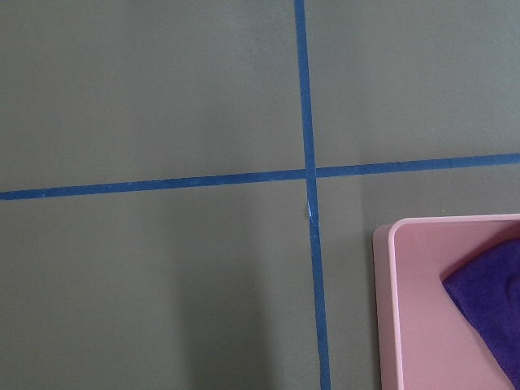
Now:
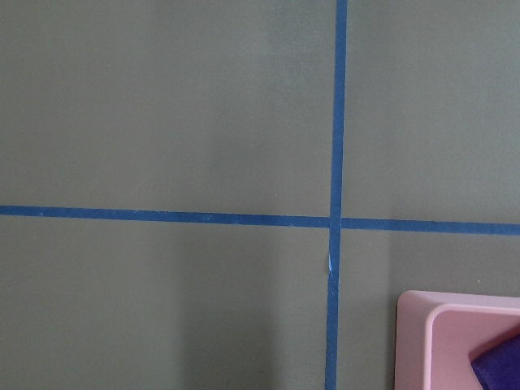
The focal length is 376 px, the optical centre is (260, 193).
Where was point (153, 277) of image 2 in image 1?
[151, 240]
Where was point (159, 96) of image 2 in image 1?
[140, 76]
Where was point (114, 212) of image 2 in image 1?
[110, 186]
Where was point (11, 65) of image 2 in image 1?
[1, 62]
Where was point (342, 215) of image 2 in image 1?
[316, 166]
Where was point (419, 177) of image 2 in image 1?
[381, 124]
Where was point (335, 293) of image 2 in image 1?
[316, 236]
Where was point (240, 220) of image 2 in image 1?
[225, 180]
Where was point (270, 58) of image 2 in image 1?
[238, 30]
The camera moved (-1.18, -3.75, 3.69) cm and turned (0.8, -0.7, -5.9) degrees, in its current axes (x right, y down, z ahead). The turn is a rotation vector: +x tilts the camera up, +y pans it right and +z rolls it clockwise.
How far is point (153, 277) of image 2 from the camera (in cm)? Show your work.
Match in image 1: (151, 240)
Lens distortion: small
Corrected for the turn = (151, 240) rotated by (-0.8, 0.7, 5.9) degrees = (151, 234)
Disparity in y = 234 − 277 = -43 px
Pixels from centre = 234 − 193 = 41 px
Depth = (focal length × move down − pixels from centre × move ahead) / disparity = (376 × (-3.75) − 41 × 3.69) / (-43) = (-1410 − 151.29) / (-43) = -1561.29 / (-43) = 36.3 cm
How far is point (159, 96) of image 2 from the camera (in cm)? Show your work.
Match in image 1: (140, 76)
Lens distortion: small
Corrected for the turn = (140, 76) rotated by (-0.8, 0.7, 5.9) degrees = (158, 71)
Disparity in y = 71 − 96 = -25 px
Pixels from centre = 71 − 193 = -122 px
Depth = (focal length × move down − pixels from centre × move ahead) / disparity = (376 × (-3.75) − (-122) × 3.69) / (-25) = (-1410 − (-450.18)) / (-25) = -959.82 / (-25) = 38.4 cm
